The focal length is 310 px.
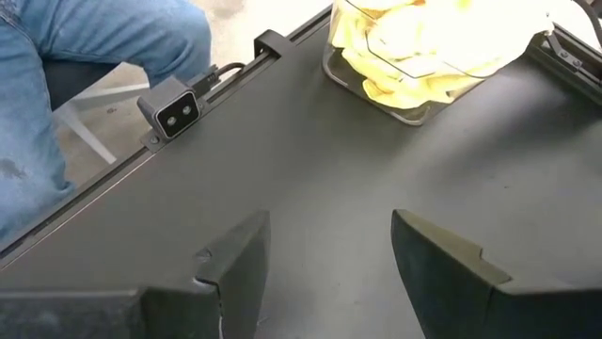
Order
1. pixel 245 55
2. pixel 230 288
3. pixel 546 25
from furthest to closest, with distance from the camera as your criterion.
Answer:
pixel 245 55 > pixel 546 25 > pixel 230 288

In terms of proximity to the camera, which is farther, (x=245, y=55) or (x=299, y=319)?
(x=245, y=55)

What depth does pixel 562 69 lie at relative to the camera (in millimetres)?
422

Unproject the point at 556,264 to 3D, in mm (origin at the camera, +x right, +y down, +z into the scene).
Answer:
(271, 98, 322)

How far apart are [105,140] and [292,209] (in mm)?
1056

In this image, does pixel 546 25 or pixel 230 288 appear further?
pixel 546 25

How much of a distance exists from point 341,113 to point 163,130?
191mm

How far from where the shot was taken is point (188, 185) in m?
0.293

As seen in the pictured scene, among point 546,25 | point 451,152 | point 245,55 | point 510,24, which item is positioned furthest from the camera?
point 245,55

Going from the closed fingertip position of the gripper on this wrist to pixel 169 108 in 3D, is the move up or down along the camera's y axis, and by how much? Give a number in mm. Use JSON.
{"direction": "up", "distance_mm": 76}

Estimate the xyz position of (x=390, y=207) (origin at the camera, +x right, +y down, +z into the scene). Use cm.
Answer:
(9.2, 3.7, 31.7)

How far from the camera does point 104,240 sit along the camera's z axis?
26.4cm

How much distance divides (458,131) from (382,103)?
4.06 inches

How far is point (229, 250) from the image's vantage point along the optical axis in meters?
0.072

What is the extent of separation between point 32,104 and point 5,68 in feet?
0.235

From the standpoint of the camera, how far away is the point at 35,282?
24.4 centimetres

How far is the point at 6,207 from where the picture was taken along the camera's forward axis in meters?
0.554

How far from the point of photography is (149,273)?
0.259 metres

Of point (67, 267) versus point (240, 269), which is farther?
point (67, 267)

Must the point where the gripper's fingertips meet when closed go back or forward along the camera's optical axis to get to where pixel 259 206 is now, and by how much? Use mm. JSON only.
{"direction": "forward", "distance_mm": 187}

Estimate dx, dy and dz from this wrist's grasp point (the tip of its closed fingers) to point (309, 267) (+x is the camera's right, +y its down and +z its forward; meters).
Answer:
(-0.004, 0.070, 0.172)

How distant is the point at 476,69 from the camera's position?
26.7 centimetres

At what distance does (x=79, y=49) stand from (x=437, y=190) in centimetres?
73.3

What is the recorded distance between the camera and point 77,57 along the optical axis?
0.647 meters

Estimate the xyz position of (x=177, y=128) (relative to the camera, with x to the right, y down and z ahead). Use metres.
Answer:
(-0.124, -0.043, 0.299)

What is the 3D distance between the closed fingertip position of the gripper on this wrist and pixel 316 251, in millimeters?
188

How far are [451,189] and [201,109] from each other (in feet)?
0.939
